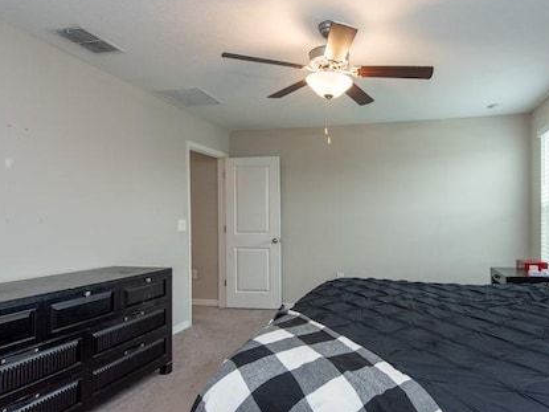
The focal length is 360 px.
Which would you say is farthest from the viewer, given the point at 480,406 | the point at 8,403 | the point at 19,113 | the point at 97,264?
the point at 97,264

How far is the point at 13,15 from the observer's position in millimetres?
2596

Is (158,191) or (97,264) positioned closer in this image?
(97,264)

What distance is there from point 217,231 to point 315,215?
1409 mm

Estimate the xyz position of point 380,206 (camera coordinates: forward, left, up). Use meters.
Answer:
(4.59, -1.40, 0.00)

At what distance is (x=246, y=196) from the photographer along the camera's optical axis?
5070 millimetres

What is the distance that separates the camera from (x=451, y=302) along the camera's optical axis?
197cm

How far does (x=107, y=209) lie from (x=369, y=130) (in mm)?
3122

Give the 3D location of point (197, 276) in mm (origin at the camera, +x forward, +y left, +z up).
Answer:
(5414, 1046, -1010)

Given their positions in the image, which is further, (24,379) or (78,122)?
(78,122)

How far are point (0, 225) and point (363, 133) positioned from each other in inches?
146

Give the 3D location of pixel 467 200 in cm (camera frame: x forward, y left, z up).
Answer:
(421, -242, 7)

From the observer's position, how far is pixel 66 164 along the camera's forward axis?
302cm

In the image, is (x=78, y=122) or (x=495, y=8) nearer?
(x=495, y=8)

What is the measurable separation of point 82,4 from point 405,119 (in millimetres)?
3405

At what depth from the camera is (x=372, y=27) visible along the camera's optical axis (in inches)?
93.4

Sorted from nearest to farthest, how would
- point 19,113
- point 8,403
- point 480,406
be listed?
1. point 480,406
2. point 8,403
3. point 19,113

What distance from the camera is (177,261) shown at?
13.9ft

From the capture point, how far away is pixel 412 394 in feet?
3.09

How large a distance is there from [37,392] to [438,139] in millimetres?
4391

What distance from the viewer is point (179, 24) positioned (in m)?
2.56

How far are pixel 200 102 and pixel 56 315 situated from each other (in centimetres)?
257

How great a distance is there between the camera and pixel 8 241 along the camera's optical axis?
262 centimetres
